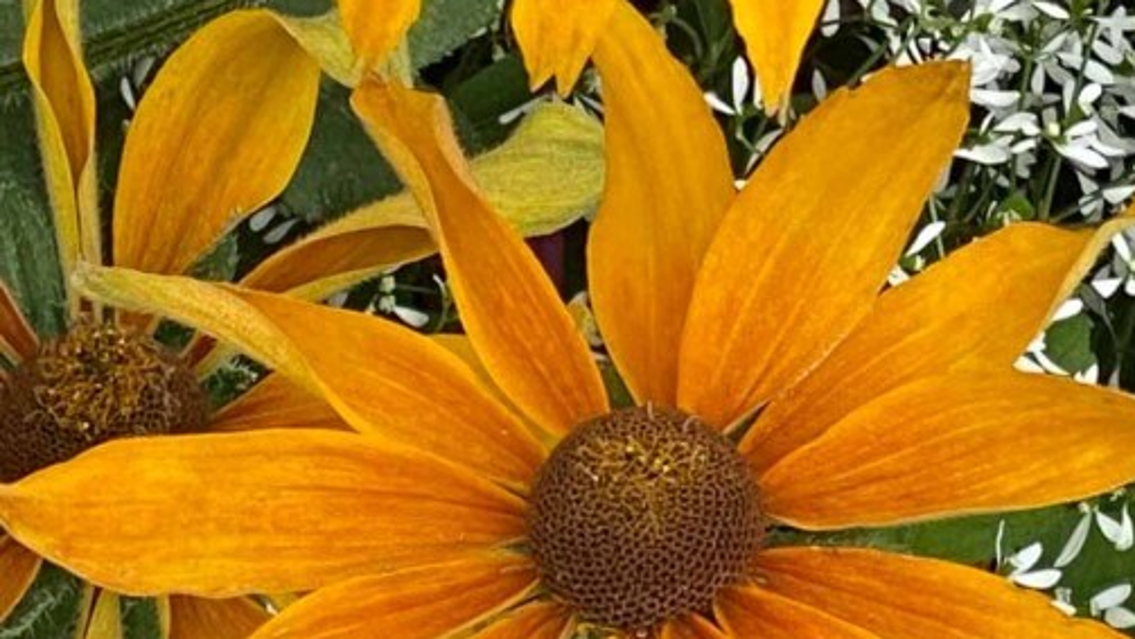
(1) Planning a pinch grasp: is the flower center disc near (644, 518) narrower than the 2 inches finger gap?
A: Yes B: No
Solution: A
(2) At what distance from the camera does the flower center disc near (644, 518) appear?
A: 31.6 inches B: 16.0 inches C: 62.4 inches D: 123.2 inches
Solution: B
